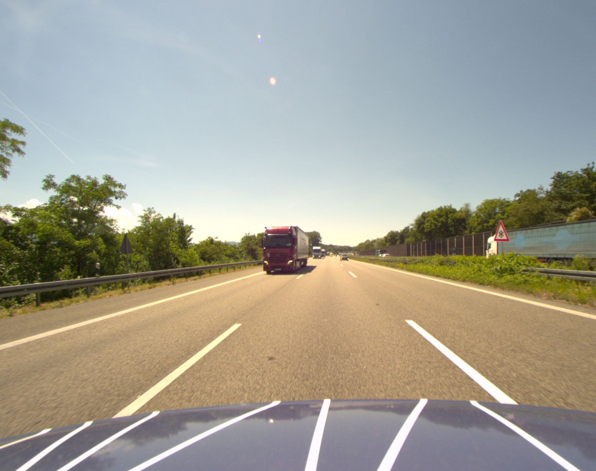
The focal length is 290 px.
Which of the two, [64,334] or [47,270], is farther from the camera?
[47,270]

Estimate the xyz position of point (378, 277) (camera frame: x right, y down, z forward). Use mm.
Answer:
(5352, 2775, 17999)

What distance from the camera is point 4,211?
17.7 m

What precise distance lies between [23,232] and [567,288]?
71.2 ft

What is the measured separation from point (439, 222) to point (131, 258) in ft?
223

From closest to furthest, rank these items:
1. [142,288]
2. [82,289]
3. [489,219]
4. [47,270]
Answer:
[82,289] < [47,270] < [142,288] < [489,219]

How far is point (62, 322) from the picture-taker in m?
8.38

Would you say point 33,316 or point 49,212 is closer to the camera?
point 33,316

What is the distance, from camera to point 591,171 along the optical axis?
1237 inches

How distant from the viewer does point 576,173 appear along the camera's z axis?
35.8m

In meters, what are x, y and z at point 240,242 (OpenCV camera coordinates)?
(-9.65, 1.47, 51.87)

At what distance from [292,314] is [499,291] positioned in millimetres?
8265

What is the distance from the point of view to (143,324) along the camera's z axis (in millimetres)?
7539

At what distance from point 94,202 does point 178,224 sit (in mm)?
7667

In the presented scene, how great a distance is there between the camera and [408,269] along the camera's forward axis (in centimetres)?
2225

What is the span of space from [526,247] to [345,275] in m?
20.7

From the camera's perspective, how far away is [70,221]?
50.7ft

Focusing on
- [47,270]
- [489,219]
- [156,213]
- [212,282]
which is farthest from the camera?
[489,219]

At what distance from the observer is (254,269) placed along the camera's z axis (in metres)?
30.9

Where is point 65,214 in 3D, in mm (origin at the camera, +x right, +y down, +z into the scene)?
(-11889, -992, 16392)

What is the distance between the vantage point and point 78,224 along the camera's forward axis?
1634 centimetres

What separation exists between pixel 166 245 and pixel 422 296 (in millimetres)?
18701

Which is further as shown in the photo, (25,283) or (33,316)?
(25,283)
